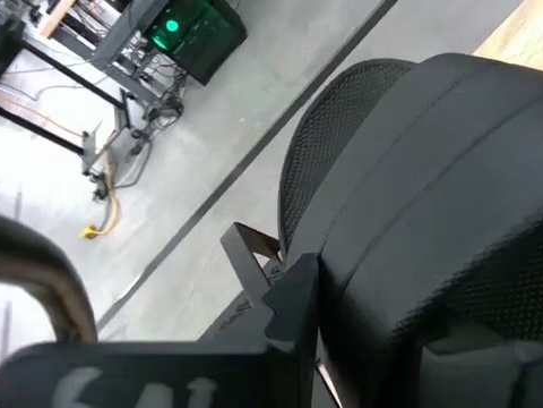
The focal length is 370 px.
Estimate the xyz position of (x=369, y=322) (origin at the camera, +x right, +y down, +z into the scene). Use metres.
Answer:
(0.022, 0.026, 0.080)

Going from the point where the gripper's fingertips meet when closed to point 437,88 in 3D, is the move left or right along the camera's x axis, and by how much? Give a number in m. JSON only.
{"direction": "right", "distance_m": 0.024}

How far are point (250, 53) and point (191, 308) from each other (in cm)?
153.4

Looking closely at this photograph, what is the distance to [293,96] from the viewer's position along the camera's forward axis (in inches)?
72.85

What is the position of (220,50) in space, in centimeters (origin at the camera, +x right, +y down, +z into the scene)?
(-32.8, -99.2, 241.2)

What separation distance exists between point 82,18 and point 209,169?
150.7 centimetres

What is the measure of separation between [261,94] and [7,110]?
5.765 feet

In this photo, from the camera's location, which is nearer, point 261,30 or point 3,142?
point 261,30

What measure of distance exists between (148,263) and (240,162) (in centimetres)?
77.8

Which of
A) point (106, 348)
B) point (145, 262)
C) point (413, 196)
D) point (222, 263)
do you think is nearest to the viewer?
point (106, 348)

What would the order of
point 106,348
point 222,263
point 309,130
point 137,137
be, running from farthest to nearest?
point 137,137, point 222,263, point 309,130, point 106,348

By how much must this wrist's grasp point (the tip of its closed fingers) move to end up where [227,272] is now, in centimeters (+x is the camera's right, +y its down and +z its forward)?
(-21.2, 28.9, 156.6)

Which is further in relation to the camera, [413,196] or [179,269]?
[179,269]

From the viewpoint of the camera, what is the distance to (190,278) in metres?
1.834

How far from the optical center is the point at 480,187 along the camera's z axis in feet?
0.234

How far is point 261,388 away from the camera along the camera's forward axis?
35mm

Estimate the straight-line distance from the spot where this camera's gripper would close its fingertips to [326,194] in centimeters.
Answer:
2.3

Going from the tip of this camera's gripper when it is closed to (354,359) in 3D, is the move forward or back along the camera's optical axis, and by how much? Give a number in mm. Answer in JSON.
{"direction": "back", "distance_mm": 24}

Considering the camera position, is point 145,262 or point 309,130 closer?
point 309,130

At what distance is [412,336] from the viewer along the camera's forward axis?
0.060 metres

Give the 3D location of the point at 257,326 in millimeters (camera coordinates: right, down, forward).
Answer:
(-2, 21, 63)

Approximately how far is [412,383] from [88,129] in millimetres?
3489

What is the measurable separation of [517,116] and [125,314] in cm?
226.8

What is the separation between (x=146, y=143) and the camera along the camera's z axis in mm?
2711

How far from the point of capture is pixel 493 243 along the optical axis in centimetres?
6.4

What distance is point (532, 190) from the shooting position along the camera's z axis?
0.207 ft

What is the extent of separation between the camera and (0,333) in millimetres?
2845
